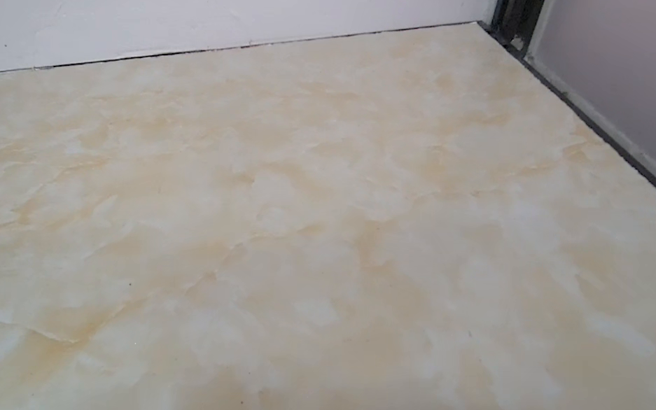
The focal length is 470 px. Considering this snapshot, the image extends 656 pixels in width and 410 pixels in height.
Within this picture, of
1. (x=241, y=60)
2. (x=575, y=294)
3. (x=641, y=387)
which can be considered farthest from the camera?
(x=241, y=60)

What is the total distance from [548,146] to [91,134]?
0.994ft

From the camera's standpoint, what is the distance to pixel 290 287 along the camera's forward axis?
229 millimetres

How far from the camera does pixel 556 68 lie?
482 millimetres

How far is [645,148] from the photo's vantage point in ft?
1.30

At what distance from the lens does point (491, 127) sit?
33.7 centimetres

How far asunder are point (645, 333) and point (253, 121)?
24.2 centimetres

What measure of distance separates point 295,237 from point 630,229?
0.17 meters

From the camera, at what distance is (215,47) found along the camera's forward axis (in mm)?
453

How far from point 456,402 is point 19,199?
259mm

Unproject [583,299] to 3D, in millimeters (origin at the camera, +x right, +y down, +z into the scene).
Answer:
(114, 42, 237)

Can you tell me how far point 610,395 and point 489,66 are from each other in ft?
0.86

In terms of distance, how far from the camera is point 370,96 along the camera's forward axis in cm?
36.2

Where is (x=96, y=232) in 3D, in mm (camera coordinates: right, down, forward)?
(-130, 14, 245)

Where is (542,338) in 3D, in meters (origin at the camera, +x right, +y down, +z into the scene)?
(0.090, 0.055, 0.219)

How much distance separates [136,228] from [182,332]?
0.07 m

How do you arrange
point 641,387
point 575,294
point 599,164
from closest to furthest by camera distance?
point 641,387
point 575,294
point 599,164

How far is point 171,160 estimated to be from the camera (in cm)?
29.6

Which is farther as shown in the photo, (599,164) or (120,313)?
(599,164)

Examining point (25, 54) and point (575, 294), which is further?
point (25, 54)

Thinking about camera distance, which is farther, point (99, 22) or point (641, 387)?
point (99, 22)

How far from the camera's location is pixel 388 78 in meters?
0.38

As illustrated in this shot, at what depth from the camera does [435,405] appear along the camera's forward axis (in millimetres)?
192
